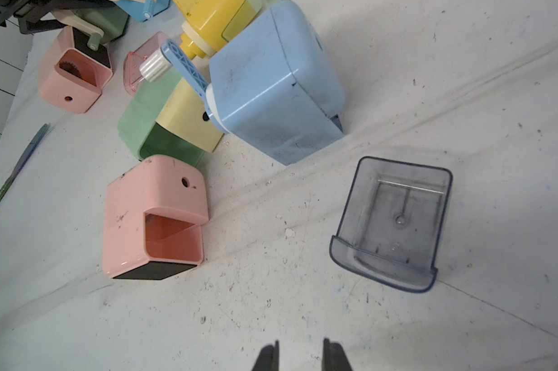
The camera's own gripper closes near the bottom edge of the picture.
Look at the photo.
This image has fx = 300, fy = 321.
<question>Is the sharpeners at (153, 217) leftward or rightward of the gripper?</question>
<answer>left</answer>
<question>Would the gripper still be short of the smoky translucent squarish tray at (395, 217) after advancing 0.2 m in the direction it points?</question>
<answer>No</answer>
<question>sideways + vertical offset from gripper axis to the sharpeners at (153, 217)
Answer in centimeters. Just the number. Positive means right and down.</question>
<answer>[-10.9, +3.0]</answer>
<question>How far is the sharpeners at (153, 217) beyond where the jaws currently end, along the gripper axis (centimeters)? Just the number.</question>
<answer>12.5</answer>
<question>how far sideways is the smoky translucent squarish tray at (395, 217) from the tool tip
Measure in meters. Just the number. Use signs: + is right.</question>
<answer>+0.057</answer>
